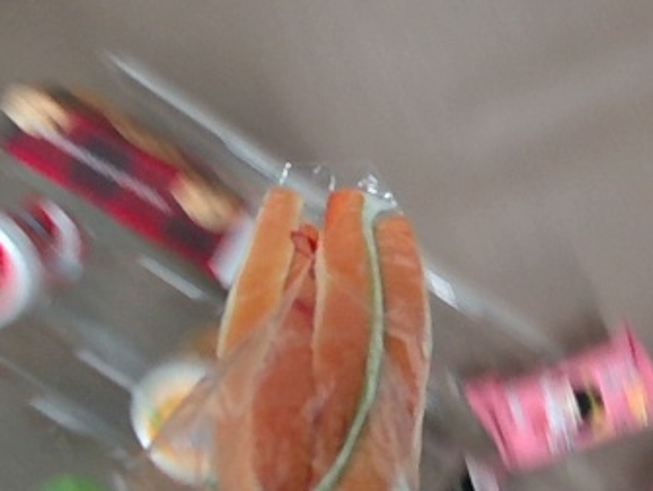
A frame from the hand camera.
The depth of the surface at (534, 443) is 48.8 cm.
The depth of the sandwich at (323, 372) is 13.8 cm.
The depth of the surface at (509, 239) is 53.6 cm.
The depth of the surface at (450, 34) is 51.7 cm.
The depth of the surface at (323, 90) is 52.8 cm.
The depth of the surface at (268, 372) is 14.0 cm.
